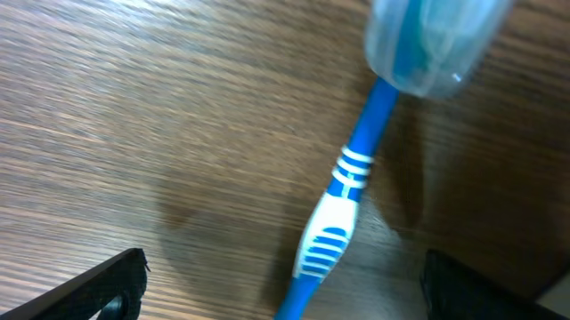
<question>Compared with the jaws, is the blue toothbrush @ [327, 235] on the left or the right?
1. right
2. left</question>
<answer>1</answer>
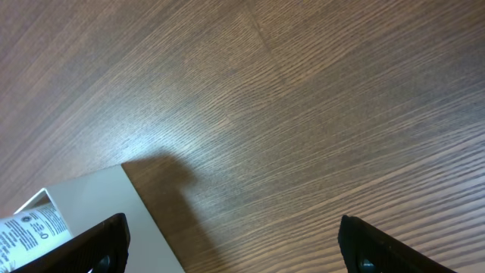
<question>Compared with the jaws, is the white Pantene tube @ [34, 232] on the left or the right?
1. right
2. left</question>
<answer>2</answer>
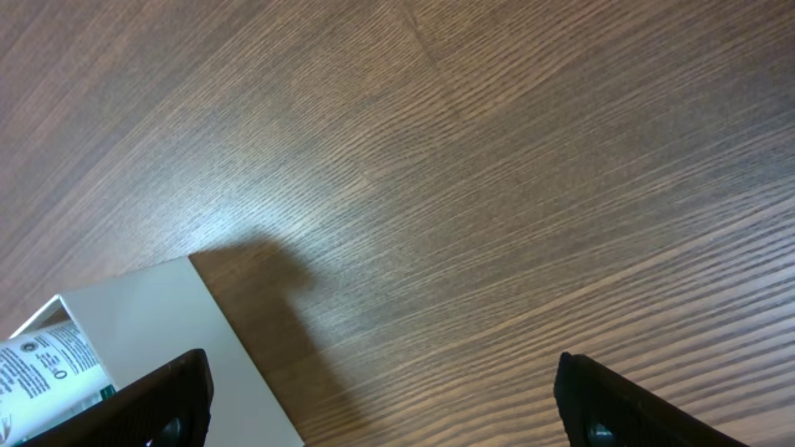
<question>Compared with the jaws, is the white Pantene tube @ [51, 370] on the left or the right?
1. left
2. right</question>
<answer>1</answer>
